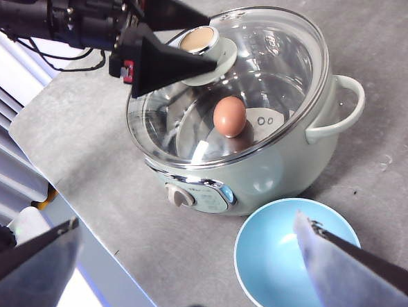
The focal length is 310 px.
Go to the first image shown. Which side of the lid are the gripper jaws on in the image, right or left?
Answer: left
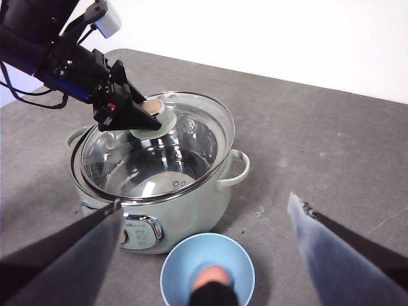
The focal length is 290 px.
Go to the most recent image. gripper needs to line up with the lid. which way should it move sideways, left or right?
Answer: left
